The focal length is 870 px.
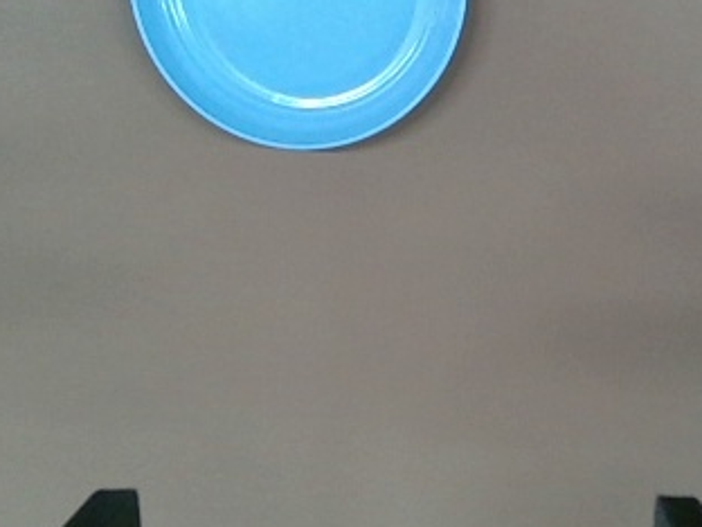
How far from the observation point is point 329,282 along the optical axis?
1.932ft

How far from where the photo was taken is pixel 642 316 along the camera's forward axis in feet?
1.86

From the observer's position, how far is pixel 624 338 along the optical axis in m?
0.57

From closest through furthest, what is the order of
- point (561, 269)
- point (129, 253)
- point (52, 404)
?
1. point (561, 269)
2. point (129, 253)
3. point (52, 404)

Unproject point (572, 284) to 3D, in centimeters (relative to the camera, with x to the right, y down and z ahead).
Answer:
(14.7, 1.4, 56.7)

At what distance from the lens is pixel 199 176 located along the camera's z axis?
0.58 meters

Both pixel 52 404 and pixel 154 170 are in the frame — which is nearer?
pixel 154 170

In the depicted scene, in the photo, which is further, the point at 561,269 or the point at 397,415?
the point at 397,415

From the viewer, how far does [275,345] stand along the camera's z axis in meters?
0.61

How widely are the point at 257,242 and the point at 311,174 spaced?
59 millimetres

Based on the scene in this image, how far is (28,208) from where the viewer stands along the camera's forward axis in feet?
1.97

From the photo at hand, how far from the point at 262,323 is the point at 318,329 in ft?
0.12

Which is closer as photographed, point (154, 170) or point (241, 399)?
point (154, 170)

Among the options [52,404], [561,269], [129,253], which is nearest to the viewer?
[561,269]

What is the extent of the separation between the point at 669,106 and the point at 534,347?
0.18 metres

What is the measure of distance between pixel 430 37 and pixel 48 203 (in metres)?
0.28

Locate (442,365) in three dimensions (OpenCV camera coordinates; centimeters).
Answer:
(6.3, 6.9, 59.8)

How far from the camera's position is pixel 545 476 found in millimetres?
615

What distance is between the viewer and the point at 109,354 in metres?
0.63

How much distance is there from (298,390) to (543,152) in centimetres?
23.5

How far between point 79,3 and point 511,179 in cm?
29.0

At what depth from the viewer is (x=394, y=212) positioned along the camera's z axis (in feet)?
1.86

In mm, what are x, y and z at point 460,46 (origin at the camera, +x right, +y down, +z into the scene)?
(67, -134, 527)
